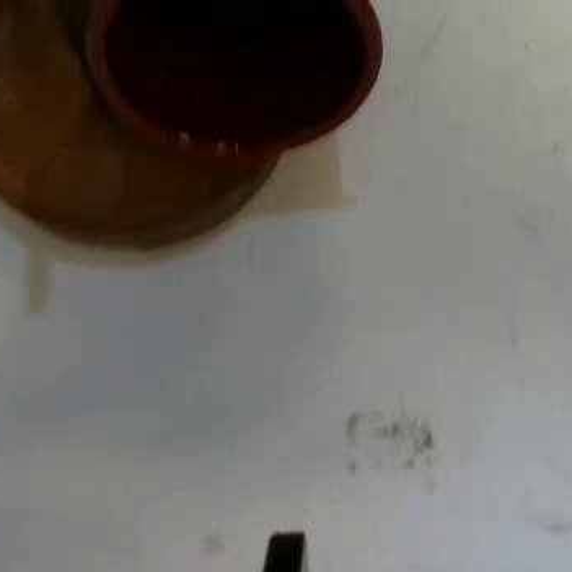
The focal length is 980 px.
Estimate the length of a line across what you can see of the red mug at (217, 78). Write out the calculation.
True size ≈ 9.8 cm
Opposite edges: (93, 78), (375, 78)
Size in pixels = 375 - 93 = 282 px
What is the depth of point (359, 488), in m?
0.381
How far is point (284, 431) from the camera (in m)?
0.390
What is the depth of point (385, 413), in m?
0.389
